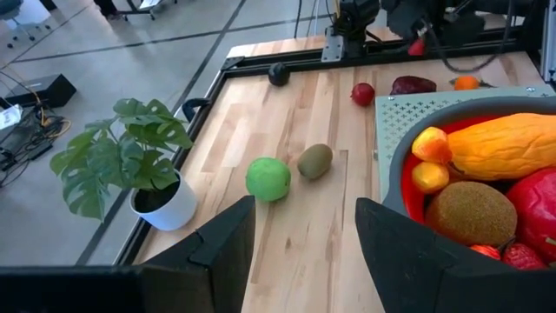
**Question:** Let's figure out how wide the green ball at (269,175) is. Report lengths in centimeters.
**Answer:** About 7.6 centimeters across.

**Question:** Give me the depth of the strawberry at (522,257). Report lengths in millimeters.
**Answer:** Depth: 203 millimeters.

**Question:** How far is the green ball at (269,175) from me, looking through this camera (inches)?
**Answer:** I'd say 18.4 inches.

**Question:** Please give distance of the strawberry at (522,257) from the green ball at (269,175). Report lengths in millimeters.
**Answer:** They're about 331 millimeters apart.

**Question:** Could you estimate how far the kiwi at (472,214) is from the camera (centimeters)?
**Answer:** Maybe 20.8 centimeters.

